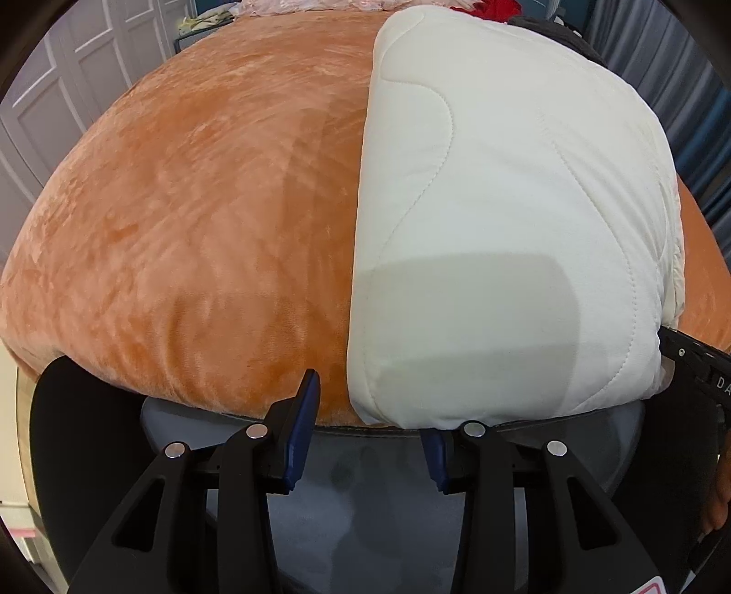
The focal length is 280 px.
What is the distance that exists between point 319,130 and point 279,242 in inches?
5.29

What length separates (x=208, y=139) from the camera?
0.712 ft

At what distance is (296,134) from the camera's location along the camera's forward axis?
0.219 m

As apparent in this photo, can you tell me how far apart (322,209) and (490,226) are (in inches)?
5.33

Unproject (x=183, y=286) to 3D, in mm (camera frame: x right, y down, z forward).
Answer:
(-115, -13, 151)

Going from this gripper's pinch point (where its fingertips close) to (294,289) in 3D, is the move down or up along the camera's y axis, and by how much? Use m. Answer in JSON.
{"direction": "up", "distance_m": 0.045}

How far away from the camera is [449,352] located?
0.070m

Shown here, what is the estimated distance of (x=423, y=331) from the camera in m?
0.072

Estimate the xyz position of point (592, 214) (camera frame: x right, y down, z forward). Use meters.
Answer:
(0.067, -0.027, 0.060)

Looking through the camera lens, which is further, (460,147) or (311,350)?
(311,350)

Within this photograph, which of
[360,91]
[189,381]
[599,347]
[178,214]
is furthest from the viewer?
[360,91]

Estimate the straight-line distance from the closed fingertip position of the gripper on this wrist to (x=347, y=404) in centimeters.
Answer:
2.4

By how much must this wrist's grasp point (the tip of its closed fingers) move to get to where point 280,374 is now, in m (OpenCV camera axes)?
(-0.045, 0.002, 0.014)

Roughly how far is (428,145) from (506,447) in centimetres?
8.9

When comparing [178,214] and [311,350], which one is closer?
[311,350]

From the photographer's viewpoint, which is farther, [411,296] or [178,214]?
[178,214]

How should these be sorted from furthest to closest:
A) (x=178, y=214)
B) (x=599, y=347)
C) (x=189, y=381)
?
1. (x=178, y=214)
2. (x=189, y=381)
3. (x=599, y=347)

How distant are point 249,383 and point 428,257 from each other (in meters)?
0.120

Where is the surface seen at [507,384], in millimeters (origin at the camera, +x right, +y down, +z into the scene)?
(39, 21, 68)

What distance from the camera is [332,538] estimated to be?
123mm

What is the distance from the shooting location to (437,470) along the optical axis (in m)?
0.068

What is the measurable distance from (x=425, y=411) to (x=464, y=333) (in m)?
0.025

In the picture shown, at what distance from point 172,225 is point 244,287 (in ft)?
0.293

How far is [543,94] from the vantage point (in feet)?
0.206

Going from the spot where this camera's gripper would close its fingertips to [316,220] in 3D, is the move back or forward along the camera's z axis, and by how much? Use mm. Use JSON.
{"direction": "forward", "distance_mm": 44}

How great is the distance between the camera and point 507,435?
0.475ft

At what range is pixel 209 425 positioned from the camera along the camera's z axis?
15.3 cm
